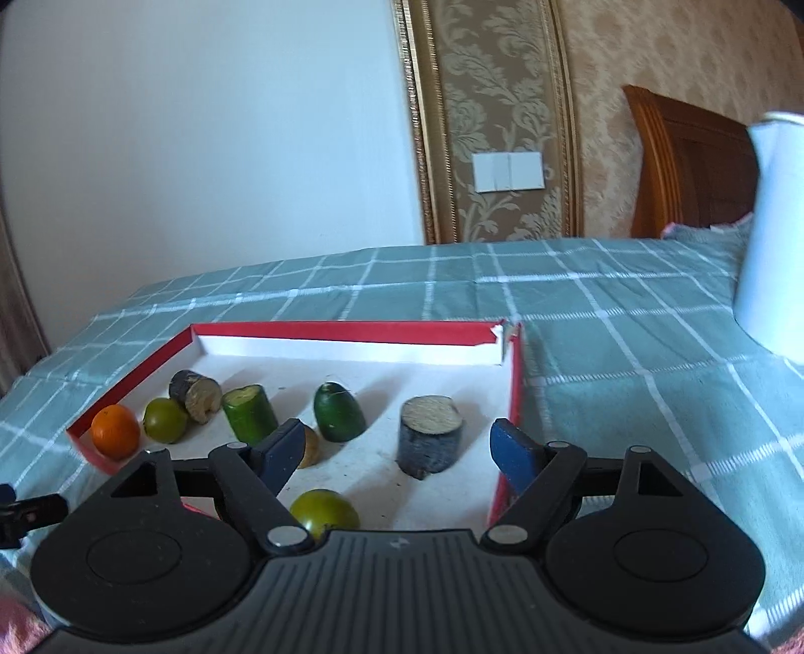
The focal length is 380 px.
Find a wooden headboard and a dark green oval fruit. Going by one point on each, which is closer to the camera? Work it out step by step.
Wooden headboard: pixel (699, 160), depth: about 74.9 cm
Dark green oval fruit: pixel (339, 416), depth: about 21.9 cm
Compare the depths: 21.9 < 74.9
Closer: dark green oval fruit
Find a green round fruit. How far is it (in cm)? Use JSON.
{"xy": [166, 418], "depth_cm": 22.5}
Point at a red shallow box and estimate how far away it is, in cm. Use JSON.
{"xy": [386, 364], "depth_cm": 29.8}
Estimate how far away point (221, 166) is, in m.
0.742
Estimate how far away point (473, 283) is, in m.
0.430
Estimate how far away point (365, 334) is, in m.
0.300
